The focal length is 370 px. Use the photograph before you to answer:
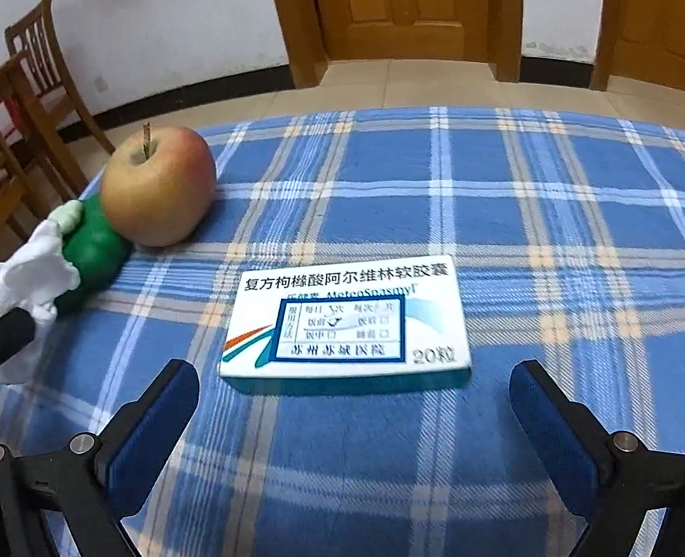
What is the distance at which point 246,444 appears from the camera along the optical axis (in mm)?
129

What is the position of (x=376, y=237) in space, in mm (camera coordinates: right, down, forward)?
(16, -20, 178)

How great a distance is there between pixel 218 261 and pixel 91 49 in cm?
205.3

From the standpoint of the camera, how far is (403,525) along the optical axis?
0.337ft

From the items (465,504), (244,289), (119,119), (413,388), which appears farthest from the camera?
(119,119)

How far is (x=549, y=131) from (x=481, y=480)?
216mm

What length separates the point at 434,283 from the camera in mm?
134

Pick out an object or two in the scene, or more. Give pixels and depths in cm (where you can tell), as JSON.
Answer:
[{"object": "plaid cloth", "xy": [606, 265], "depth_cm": 14.3}, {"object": "white medicine box", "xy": [345, 325], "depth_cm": 13.0}, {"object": "sock", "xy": [30, 277]}, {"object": "apple", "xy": [159, 187], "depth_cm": 16.5}]

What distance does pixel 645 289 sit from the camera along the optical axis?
131mm

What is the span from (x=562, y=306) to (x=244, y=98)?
1738 millimetres

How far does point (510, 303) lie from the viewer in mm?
144

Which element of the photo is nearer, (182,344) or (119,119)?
(182,344)

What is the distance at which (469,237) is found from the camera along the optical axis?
0.168m

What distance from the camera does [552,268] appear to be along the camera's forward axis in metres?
0.149

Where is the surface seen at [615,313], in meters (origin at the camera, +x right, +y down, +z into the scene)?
(0.117, 0.017, 0.129)

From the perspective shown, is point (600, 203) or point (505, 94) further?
point (505, 94)

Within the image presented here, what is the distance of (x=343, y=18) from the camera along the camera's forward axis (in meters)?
1.428

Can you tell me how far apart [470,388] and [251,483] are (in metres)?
0.088
